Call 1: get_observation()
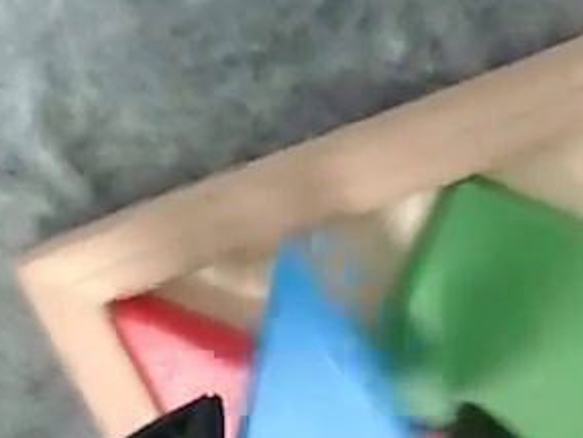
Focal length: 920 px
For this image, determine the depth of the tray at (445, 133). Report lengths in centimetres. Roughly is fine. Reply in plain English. Judging by eye, the tray at (445, 133) is 12 cm from the camera.
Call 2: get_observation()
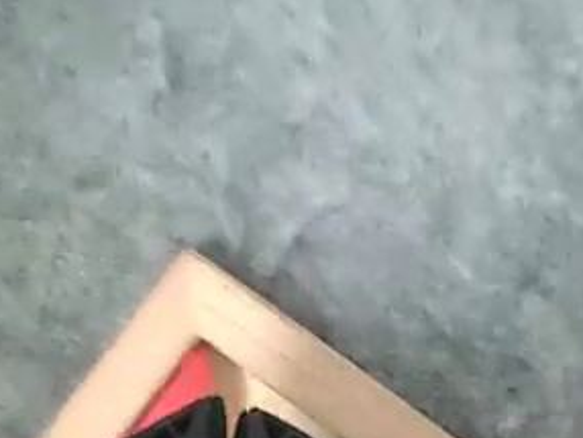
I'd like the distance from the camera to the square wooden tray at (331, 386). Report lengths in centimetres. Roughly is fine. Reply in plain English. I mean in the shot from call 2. The z-distance from the camera to the square wooden tray at (331, 386) is 14 cm.
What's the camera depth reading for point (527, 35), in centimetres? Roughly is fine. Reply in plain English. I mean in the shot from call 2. Looking through the camera, point (527, 35) is about 15 cm away.
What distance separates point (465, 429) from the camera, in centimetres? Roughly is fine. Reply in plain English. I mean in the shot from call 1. The distance between the lens and point (465, 429) is 12 cm.
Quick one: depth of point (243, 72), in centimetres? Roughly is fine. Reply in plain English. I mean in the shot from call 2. Point (243, 72) has a depth from the camera of 15 cm.
